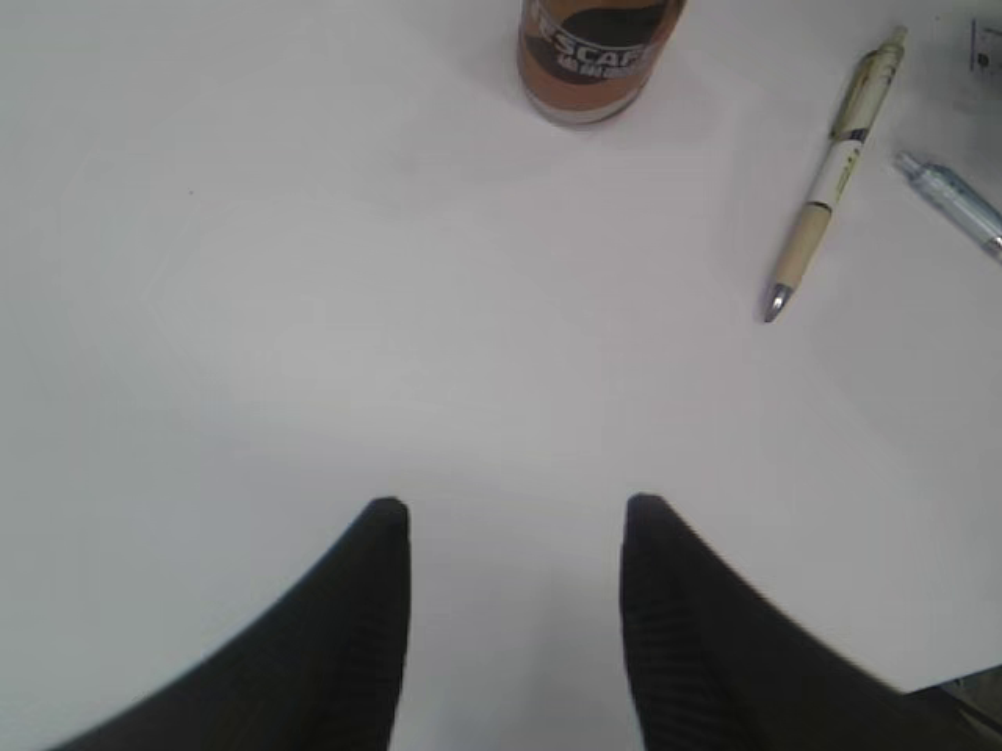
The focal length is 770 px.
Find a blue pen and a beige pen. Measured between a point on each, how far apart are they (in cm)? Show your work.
Blue pen: at (958, 208), depth ≈ 34.1 cm
Beige pen: at (830, 165), depth ≈ 33.8 cm
Difference in the image plane ≈ 6.0 cm
Depth difference = 34.1 - 33.8 = 0.3 cm
Straight-line distance = sqrt(difference in the image plane^2 + depth difference^2) = sqrt(6.0^2 + 0.3^2) = 6.0 cm
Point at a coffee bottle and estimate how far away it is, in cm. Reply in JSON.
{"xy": [595, 53], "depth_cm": 27.4}
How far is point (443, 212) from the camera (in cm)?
32.8
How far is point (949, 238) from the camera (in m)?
0.343
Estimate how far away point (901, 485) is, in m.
0.325
